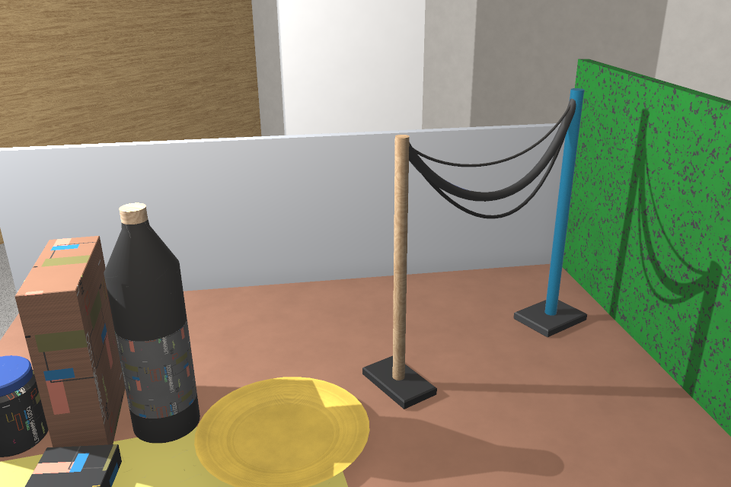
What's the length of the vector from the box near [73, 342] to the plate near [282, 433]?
28.5 centimetres.
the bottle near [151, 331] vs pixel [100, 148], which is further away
Pixel [100, 148].
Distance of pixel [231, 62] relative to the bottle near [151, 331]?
383.5 centimetres.
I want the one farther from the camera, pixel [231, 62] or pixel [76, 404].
Pixel [231, 62].
